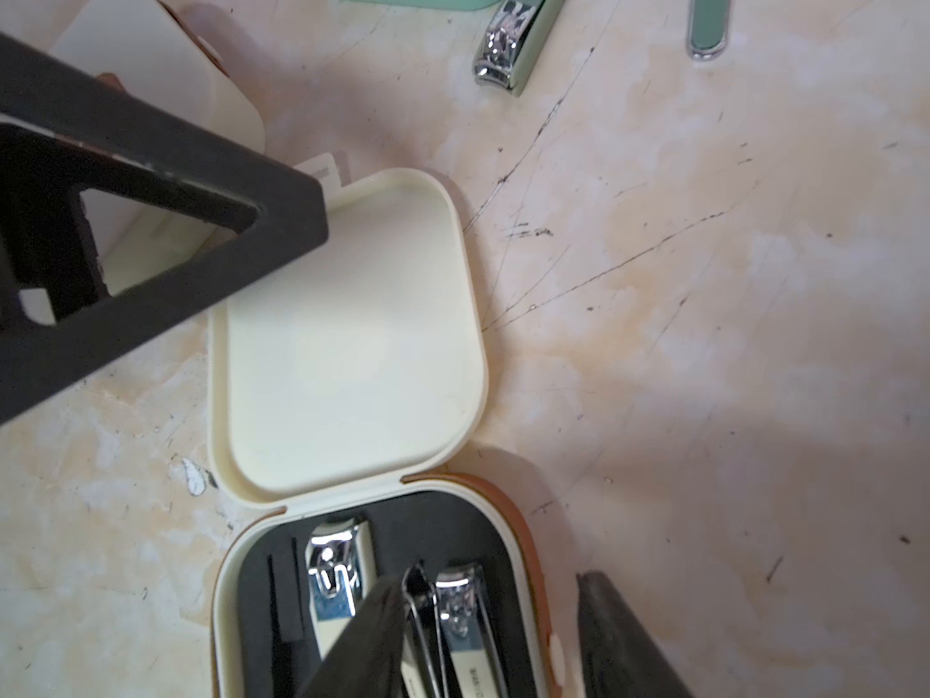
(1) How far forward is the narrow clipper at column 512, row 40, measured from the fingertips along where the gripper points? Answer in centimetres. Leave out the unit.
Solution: 13.3
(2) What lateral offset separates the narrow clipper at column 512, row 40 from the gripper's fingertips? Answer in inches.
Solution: right 0.4
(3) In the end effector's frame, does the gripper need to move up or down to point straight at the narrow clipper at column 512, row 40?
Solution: up
